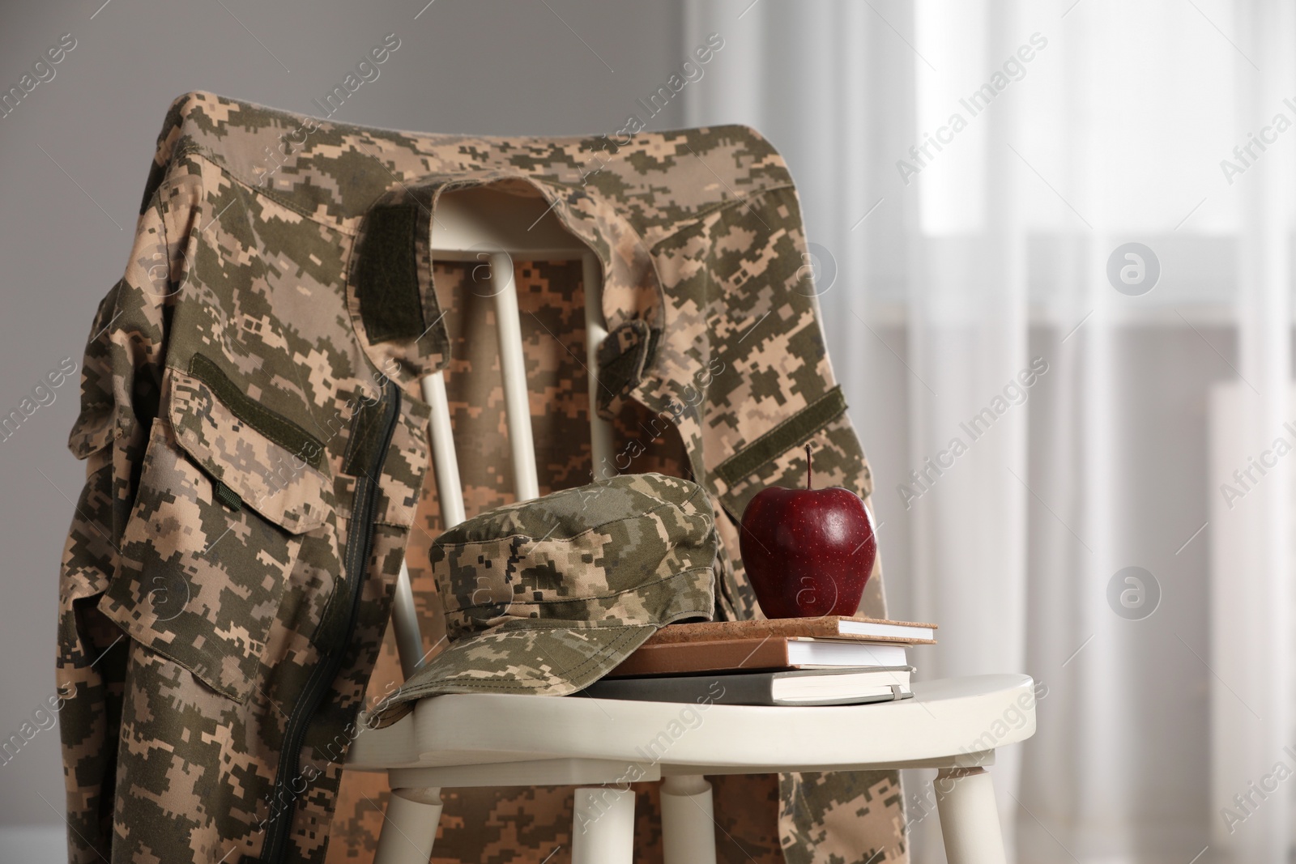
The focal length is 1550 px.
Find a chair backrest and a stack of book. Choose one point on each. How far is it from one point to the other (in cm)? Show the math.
Chair backrest: at (492, 253), depth ≈ 119.9 cm
Stack of book: at (770, 662), depth ≈ 85.2 cm
Difference in the image plane ≈ 32.5 cm
Depth difference = 119.9 - 85.2 = 34.7 cm
Distance = √(difference in the image plane² + depth difference²) = √(32.5² + 34.7²) = 47.5 cm
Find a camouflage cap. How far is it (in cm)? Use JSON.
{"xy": [567, 585], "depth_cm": 95.3}
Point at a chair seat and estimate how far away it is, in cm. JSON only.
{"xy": [693, 732], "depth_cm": 81.4}
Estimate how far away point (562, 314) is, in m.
1.271
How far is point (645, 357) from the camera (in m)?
1.168
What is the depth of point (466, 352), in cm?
123.9
